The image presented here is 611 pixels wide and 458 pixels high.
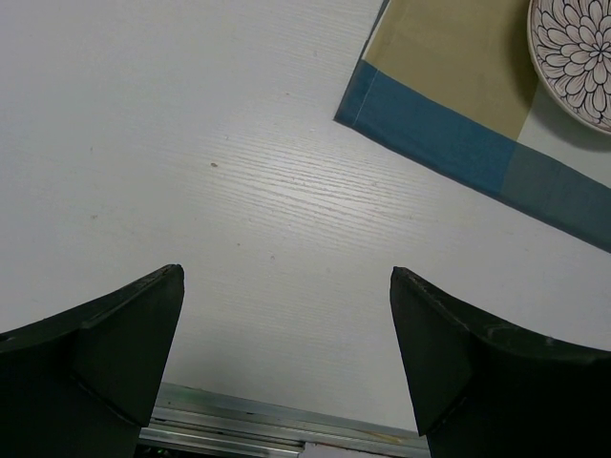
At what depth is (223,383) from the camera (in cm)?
34.2

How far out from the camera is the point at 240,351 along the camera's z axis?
1.134 ft

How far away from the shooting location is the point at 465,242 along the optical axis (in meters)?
0.37

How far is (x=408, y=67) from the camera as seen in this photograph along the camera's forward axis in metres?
0.38

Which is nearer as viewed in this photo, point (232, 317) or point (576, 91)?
point (232, 317)

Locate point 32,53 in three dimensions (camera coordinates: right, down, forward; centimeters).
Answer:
(-25.2, -17.0, 35.2)

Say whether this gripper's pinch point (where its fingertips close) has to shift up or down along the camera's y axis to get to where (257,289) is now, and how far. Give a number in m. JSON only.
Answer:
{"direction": "down", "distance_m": 0.037}

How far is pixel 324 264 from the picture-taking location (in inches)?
14.12

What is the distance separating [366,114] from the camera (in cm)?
37.2

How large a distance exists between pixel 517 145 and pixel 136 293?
401 millimetres

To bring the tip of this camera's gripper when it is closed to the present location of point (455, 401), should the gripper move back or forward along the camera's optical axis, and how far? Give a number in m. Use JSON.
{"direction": "back", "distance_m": 0.063}

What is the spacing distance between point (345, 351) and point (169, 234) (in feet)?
0.65

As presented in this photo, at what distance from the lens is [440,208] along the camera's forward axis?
373 mm

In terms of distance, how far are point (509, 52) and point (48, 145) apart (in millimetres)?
471

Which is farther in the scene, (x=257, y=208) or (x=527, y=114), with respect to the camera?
(x=527, y=114)

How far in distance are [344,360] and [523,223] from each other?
0.23m

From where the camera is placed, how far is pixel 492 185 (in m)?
0.38

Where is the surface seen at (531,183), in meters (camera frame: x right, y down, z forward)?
(0.239, -0.050, 0.381)

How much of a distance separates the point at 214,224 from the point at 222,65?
158mm

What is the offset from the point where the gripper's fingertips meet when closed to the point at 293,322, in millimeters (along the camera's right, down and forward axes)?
(1, 68, 202)

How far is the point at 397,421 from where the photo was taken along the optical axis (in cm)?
35.3

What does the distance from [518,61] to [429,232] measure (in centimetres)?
20.8

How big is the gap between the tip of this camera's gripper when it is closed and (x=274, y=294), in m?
0.21

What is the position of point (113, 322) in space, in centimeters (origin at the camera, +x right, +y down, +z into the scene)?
(-4.7, 2.3, 9.5)
